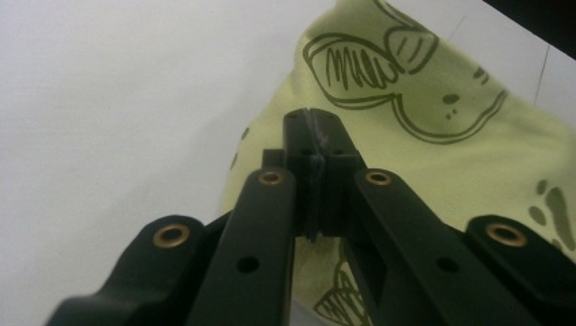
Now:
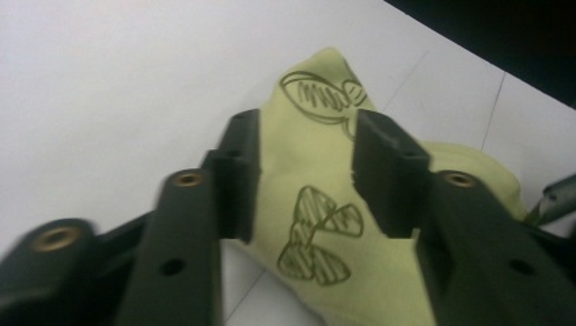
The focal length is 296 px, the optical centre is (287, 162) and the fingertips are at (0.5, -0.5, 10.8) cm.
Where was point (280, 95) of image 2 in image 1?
[309, 77]
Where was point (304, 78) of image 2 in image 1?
[333, 41]
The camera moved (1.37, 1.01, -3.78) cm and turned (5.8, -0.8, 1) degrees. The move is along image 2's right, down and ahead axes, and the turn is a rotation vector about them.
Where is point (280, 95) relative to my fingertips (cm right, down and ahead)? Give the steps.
Match in image 1: (309, 77)
Lens distortion: small
With the camera's turn undone = (309, 77) rotated by (-5.8, 0.8, -1) degrees = (311, 108)
Disparity in x = 311 - 280 = 31 px
Pixels from centre = 311 - 287 = 24 px
Depth = (focal length × move right - pixels from centre × move ahead) / disparity = (296 × 1.37 - 24 × (-3.78)) / 31 = (405.52 - (-90.72)) / 31 = 496.24 / 31 = 16.0 cm
Right of the camera = (x - centre x) × depth / focal length = (280 - 287) × 16.0 / 296 = -0.4 cm
Down from the camera = (y - centre y) × depth / focal length = (95 - 162) × 16.0 / 296 = -3.6 cm
From the fingertips = (right, down, depth) - fingertips = (-0.4, -3.6, 16.0) - (0.5, -0.5, 10.8) = (-0.9, -3.1, 5.2) cm
Between the fingers? no
